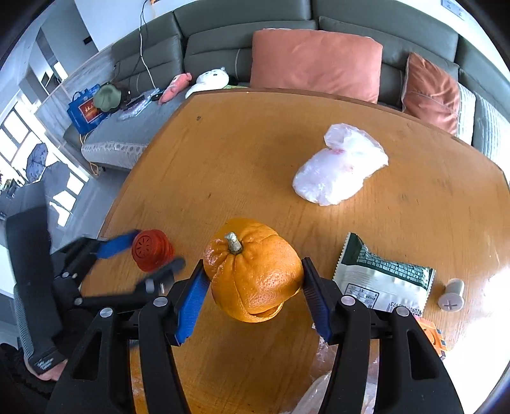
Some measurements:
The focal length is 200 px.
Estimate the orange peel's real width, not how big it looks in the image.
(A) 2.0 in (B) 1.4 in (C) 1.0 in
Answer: A
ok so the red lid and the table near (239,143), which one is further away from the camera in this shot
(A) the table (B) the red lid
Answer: A
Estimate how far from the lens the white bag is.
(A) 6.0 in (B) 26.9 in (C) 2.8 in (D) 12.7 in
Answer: A
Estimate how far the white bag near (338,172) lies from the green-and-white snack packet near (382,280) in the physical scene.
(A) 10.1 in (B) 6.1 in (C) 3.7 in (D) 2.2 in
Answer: C
